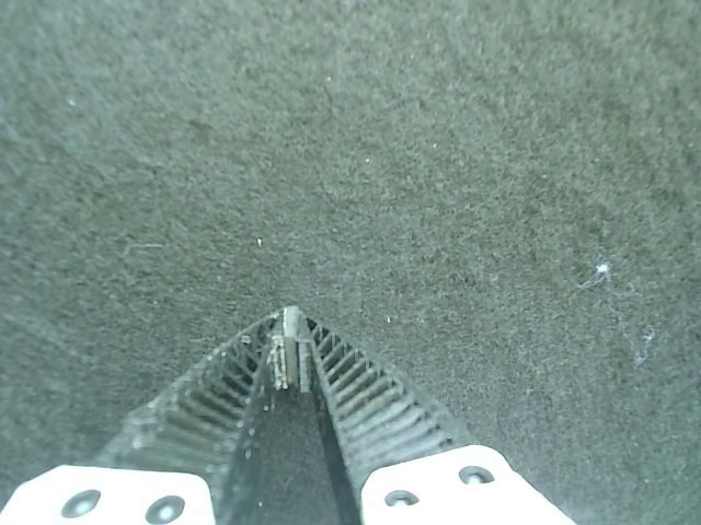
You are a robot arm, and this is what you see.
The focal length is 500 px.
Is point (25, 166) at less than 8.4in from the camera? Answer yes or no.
yes
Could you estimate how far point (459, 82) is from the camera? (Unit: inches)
The camera is 6.5in from point (459, 82).
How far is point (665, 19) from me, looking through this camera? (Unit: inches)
Around 6.7in.
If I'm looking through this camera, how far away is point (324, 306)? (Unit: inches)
6.4in, roughly.
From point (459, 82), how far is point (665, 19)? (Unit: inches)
I'd say 3.0in.
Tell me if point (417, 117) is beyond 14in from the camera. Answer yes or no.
no
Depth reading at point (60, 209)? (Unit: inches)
Roughly 6.0in from the viewpoint.
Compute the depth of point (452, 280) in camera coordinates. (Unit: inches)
Point (452, 280) sits about 6.7in away.
